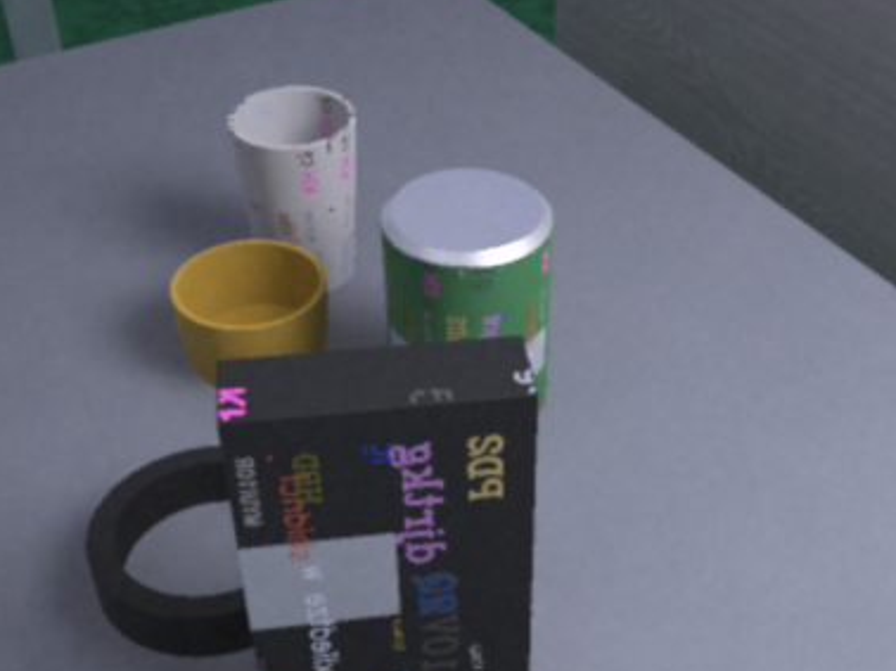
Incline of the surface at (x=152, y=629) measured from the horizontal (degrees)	90
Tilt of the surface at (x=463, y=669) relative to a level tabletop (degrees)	90
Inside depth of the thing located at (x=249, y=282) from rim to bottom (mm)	36
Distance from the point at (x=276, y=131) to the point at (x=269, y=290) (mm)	84
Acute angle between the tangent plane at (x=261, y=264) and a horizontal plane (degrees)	88
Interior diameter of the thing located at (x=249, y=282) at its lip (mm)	67
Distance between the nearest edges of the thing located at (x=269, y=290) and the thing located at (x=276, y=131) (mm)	9
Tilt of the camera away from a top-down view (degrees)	52
